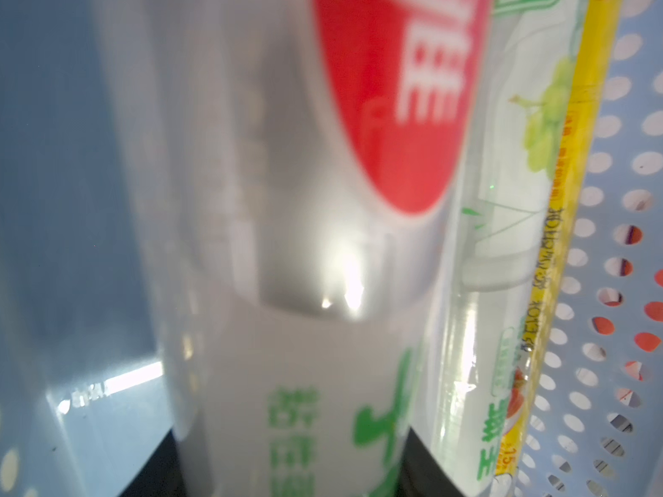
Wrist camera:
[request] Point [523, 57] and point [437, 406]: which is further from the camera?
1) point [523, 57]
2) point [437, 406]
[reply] 2)
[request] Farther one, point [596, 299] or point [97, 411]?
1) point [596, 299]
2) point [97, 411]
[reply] 1)
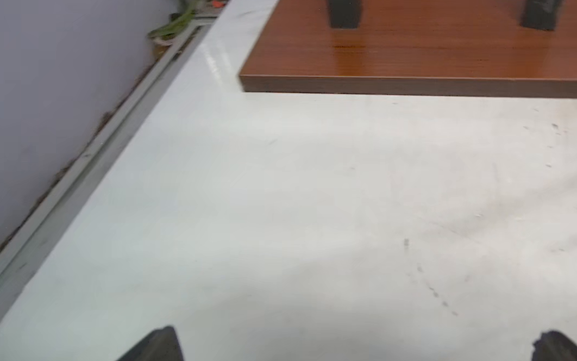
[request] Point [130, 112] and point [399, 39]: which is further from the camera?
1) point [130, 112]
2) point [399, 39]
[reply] 1)
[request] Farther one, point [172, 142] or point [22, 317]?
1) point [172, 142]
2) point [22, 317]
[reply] 1)
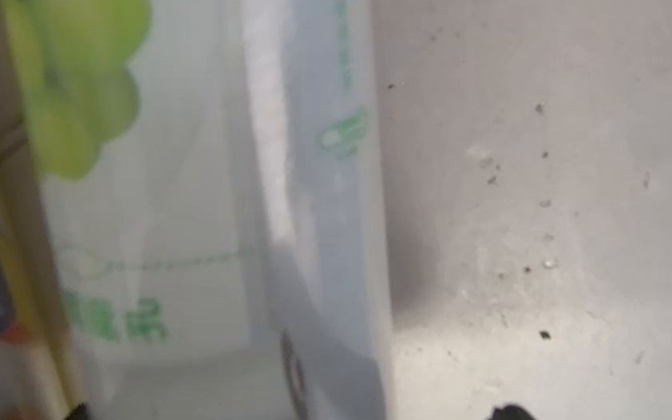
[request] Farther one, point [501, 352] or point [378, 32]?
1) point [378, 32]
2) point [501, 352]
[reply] 2)
